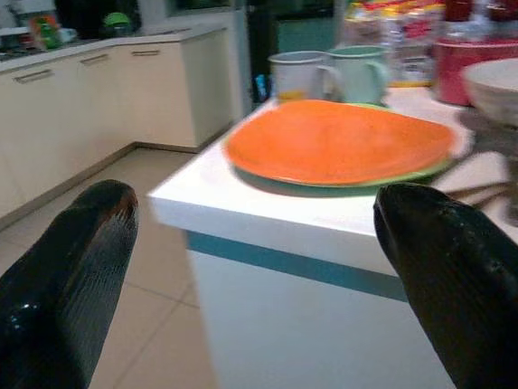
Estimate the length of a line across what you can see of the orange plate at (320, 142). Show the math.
Real size ≈ 22.2 cm
Endpoints: (235, 132), (446, 158)
Size in the image = √((446 - 235)² + (158 - 132)²) = 213 px
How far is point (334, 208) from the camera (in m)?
0.310
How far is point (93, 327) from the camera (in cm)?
7.0
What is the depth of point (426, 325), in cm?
8.0
